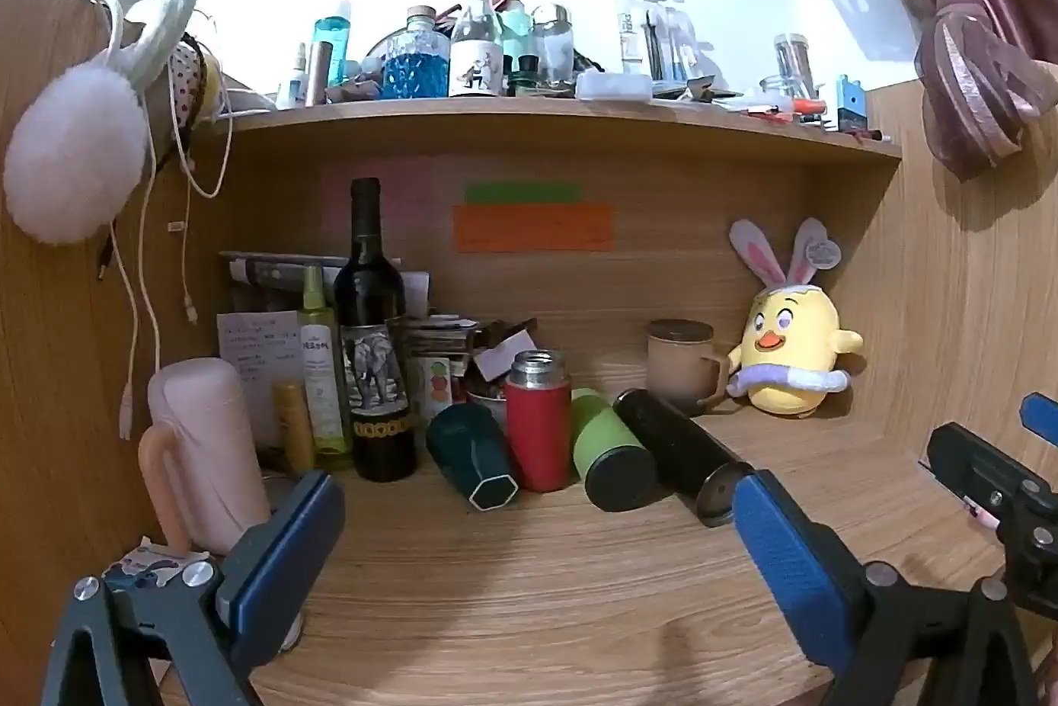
Which side of the black flask at pixel [682, 455], right or left in the camera view, faces away from the teal cup? Answer: Right
If the yellow plush chick is struck on the side facing toward the wine bottle at pixel [373, 344], which way does it get knocked from the camera's view, left or right? Answer: Right
A curtain is lowered over the photo from its top edge. Which of the handle or the wine bottle at pixel [373, 344] gets covered first? Answer: The wine bottle
Taking x to grow rightward, would the offset dx = x_centre - x_object for the handle be negative or positive? Answer: Positive
Panning which way, left or right, would carry the yellow plush chick out of view before it ever reaches the centre? Answer: Left
First claim: the green flask at pixel [611, 455] is not nearer the camera than the handle. Second claim: the handle is not nearer the camera than the green flask at pixel [611, 455]. Which is mistaken, the second claim or the first claim? Answer: The second claim
